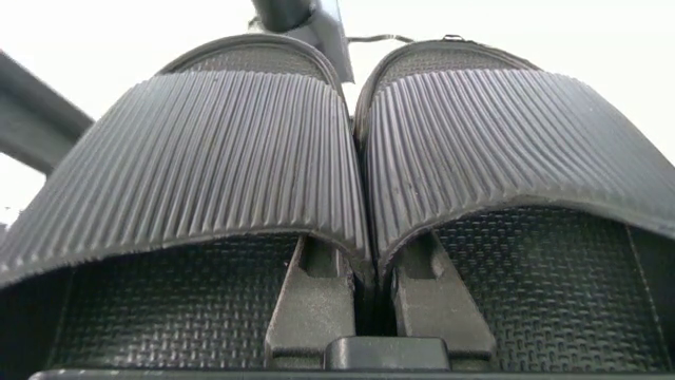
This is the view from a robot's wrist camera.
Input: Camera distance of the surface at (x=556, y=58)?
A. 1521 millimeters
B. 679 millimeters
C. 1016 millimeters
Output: B
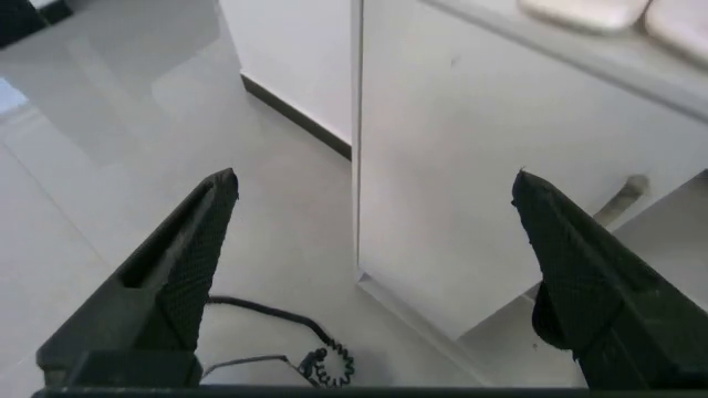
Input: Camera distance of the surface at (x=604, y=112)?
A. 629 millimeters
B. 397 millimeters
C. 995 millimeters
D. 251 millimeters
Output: D
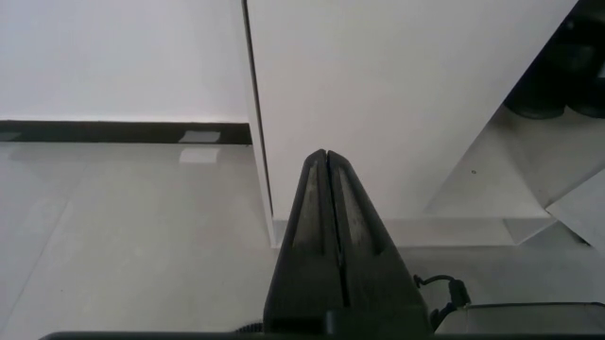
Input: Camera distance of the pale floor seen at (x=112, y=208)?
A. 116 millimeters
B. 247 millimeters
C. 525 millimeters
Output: C
